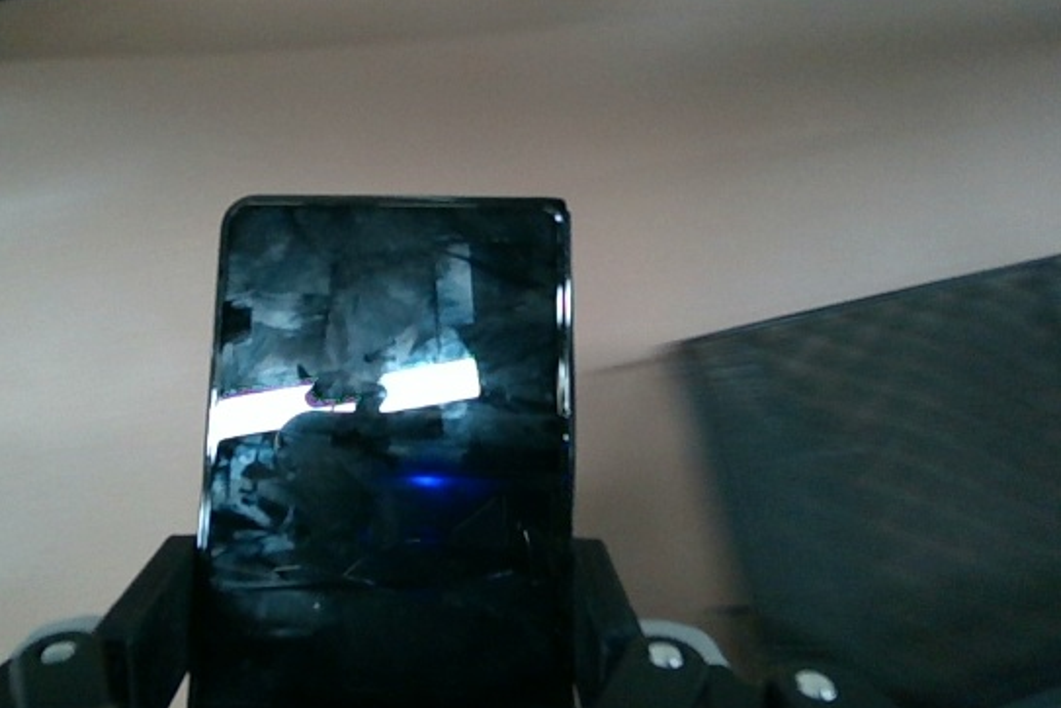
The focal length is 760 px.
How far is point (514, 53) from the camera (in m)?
0.427
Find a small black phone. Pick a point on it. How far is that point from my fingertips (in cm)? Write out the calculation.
Where the fingertips would meet: pixel (390, 570), depth: about 16.4 cm
Small black phone: pixel (381, 615), depth: about 14.6 cm
Forward = object depth - fingertip depth = 14.6 - 16.4 = -1.8 cm
Right of the fingertips: about -0.1 cm
Down from the fingertips: about 0.3 cm
Total distance = sqrt(forward^2 + right^2 + down^2) = sqrt((-1.8)^2 + (-0.1)^2 + 0.3^2) = 1.8 cm
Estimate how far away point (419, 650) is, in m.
0.145
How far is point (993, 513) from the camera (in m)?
0.404
